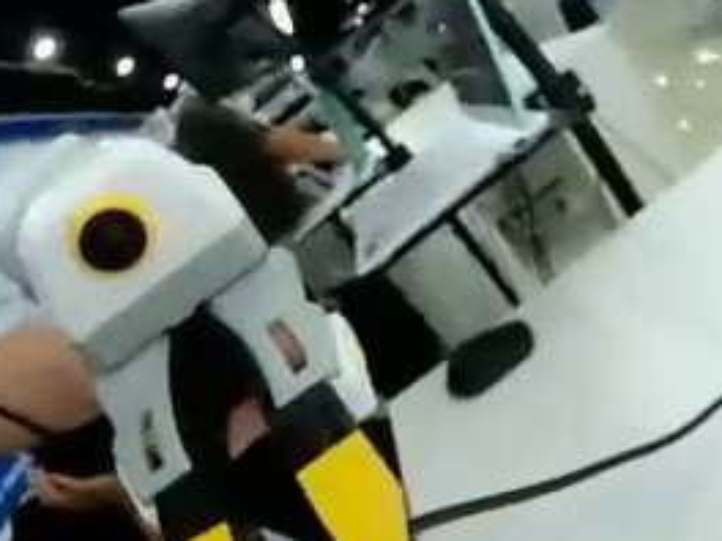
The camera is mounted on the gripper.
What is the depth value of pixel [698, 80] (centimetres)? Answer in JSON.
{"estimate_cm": 304.9}
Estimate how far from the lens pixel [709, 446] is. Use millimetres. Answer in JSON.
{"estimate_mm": 300}
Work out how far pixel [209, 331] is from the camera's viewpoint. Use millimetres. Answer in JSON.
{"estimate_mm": 188}
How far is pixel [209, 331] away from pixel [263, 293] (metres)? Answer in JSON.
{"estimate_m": 0.024}
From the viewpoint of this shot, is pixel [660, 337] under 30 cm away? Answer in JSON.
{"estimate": false}
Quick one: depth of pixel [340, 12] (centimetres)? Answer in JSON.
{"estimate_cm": 521.3}
